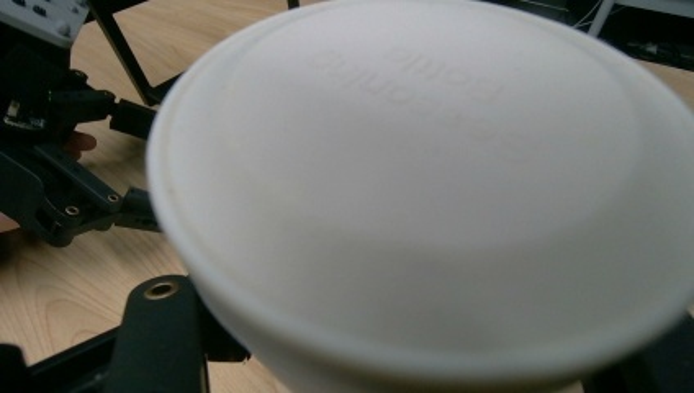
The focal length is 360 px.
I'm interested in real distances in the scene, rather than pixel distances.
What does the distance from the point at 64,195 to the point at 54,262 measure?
0.221ft

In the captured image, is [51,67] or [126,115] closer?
[51,67]

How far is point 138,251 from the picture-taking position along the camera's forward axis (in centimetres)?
21.8

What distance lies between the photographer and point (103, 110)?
241 mm

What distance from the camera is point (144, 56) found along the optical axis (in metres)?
0.334

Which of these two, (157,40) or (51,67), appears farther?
(157,40)

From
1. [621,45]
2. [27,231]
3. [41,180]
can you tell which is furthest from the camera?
[621,45]

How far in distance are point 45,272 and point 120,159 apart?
103 mm

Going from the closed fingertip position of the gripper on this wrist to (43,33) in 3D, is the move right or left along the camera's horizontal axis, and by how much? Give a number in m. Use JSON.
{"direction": "left", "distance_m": 0.149}

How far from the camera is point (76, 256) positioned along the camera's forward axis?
0.703ft

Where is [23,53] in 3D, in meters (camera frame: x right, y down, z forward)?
(-0.152, -0.068, 0.167)

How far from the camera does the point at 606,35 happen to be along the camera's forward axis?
1587 mm

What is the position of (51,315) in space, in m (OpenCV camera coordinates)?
(-0.160, 0.065, 0.192)

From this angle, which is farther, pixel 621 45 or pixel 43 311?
pixel 621 45

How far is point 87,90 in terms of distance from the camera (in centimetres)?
22.9

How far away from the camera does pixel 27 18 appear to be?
6.34 inches

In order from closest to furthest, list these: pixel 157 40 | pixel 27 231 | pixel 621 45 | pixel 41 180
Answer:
pixel 41 180
pixel 27 231
pixel 157 40
pixel 621 45

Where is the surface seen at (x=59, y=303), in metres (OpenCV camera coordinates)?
(-0.159, 0.060, 0.196)

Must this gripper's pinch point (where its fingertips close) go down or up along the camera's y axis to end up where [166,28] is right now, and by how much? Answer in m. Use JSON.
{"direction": "up", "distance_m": 0.186}

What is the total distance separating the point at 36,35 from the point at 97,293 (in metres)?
0.135

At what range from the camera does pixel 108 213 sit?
0.181m

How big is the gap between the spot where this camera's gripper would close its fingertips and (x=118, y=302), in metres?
0.169

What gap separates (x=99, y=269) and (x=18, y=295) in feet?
0.133

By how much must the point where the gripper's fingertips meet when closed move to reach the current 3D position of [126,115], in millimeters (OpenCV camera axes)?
(-165, -64, 140)

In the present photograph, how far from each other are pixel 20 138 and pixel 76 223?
0.057m

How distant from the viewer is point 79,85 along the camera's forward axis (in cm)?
22.9
